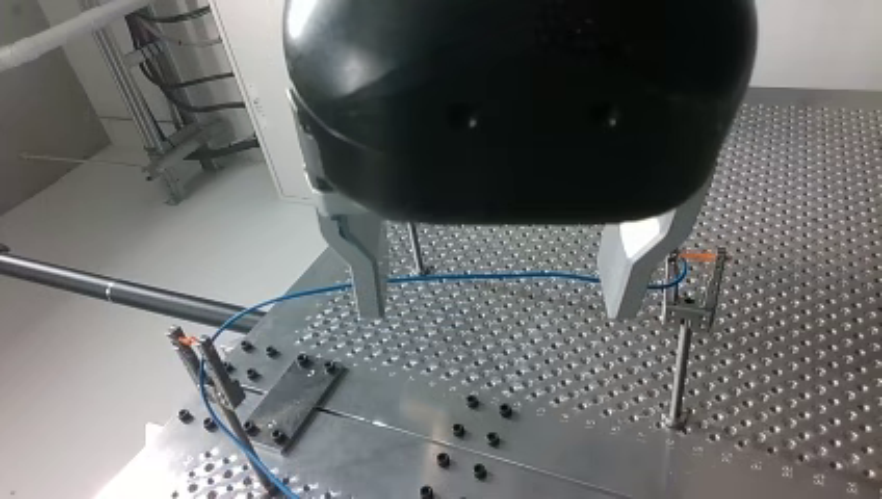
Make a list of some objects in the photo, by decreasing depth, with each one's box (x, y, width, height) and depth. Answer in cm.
1. black pipe: [0, 243, 264, 90], 74.1 cm
2. metal plate: [250, 104, 632, 395], 50.7 cm

